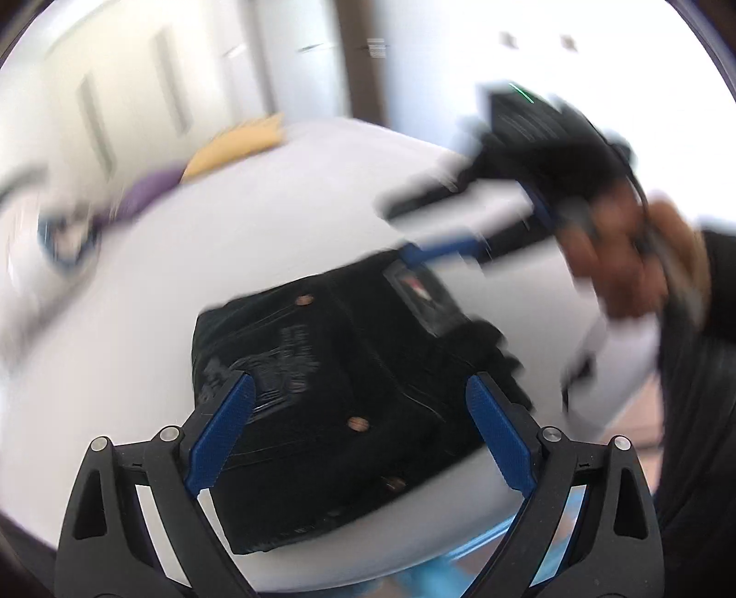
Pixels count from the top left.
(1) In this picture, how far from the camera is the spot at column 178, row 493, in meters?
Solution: 0.044 meters.
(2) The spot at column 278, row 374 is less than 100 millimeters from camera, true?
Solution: No.
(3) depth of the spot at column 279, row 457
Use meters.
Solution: 0.179 meters.
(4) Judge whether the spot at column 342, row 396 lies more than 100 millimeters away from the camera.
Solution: Yes.
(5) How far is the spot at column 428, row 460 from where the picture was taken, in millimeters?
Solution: 165 millimeters.
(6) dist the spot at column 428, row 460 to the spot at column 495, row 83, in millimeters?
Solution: 2061 millimeters.
